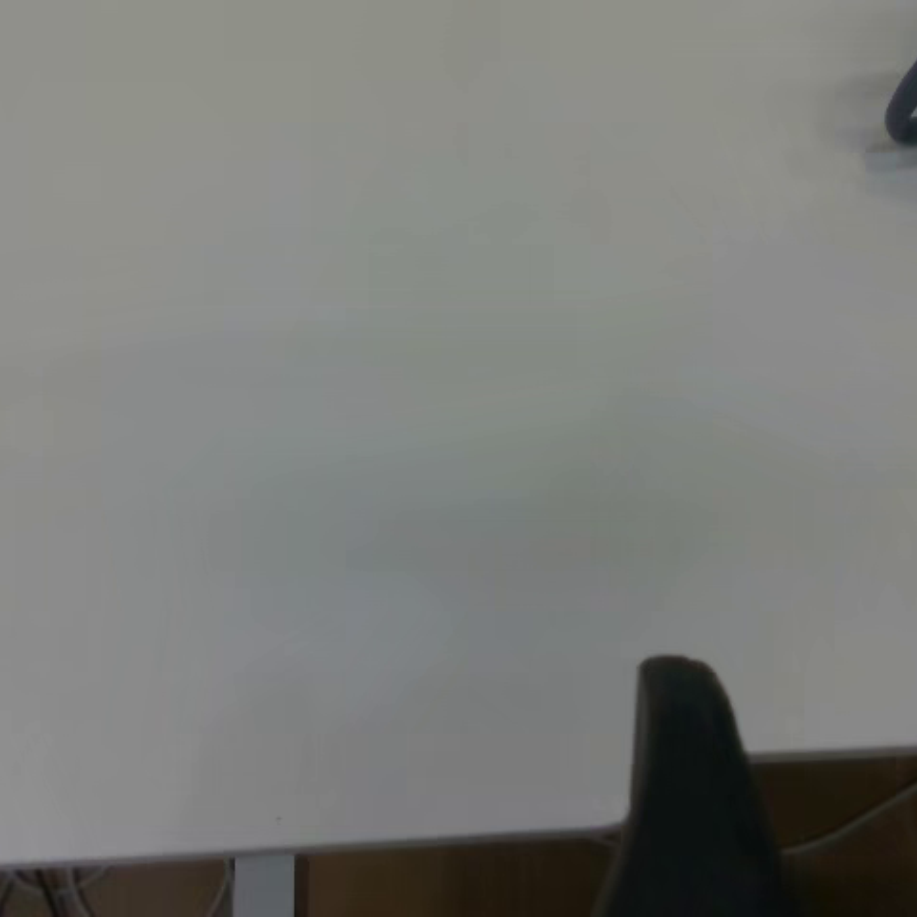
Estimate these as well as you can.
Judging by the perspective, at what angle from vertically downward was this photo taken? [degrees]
25 degrees

